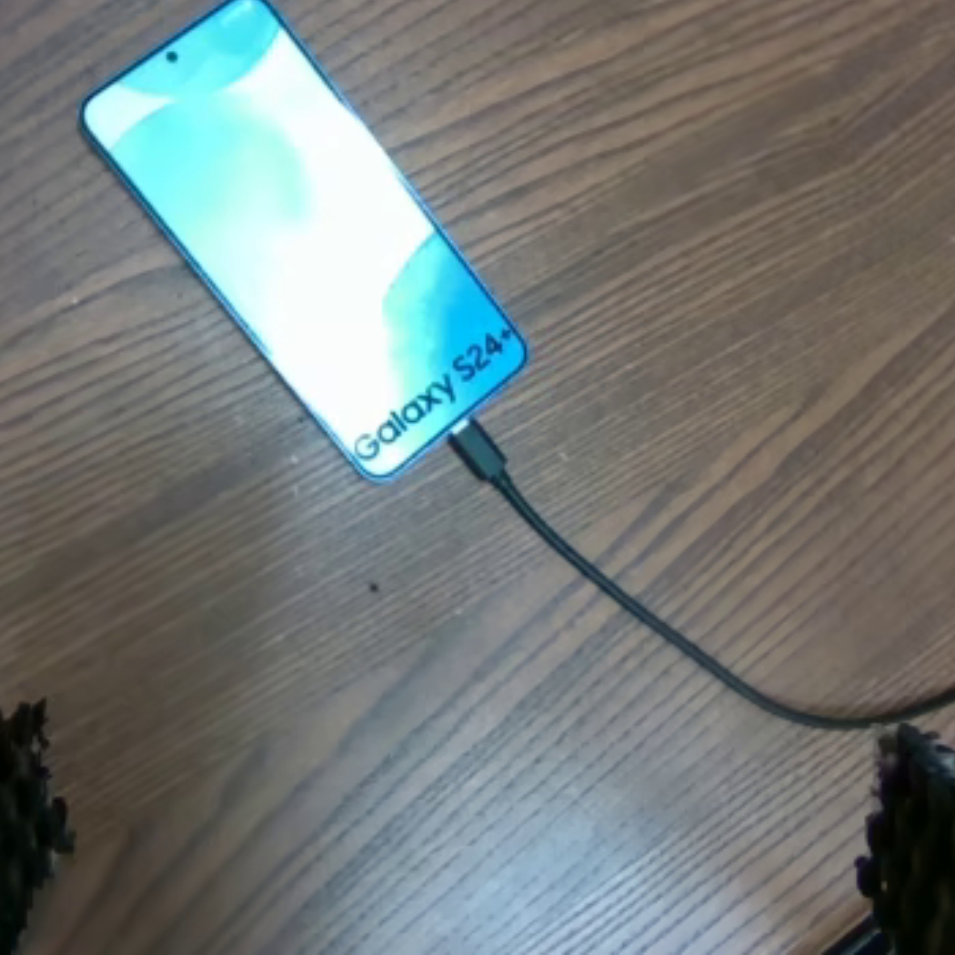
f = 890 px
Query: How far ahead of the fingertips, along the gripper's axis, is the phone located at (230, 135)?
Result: 24.1 cm
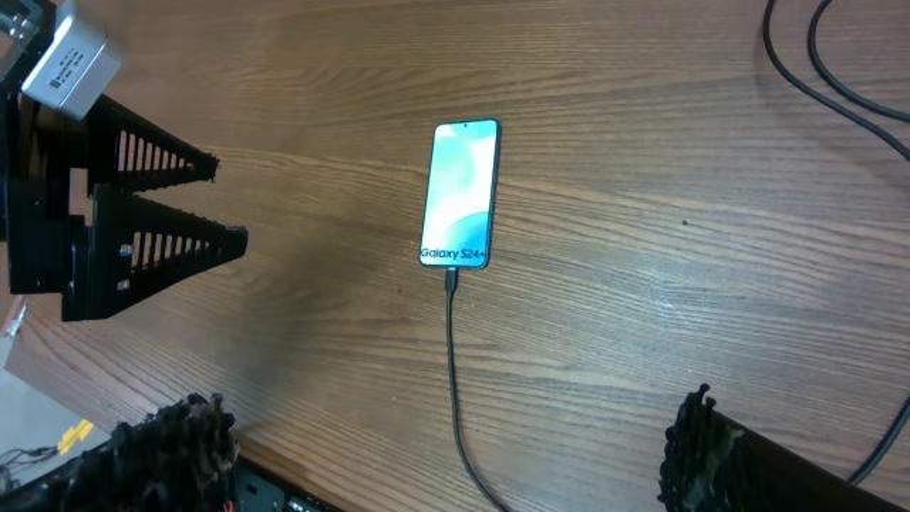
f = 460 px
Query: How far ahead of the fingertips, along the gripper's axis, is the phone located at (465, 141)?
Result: 42.4 cm
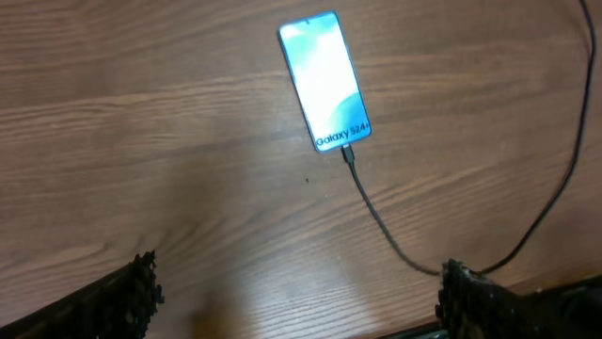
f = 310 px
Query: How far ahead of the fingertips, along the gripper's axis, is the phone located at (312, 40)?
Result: 32.6 cm
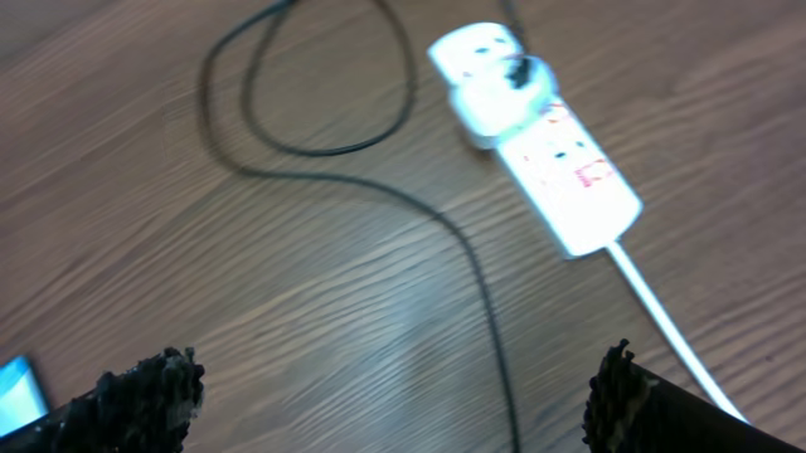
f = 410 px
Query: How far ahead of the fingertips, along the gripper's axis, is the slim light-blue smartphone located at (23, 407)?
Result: 16.5 cm
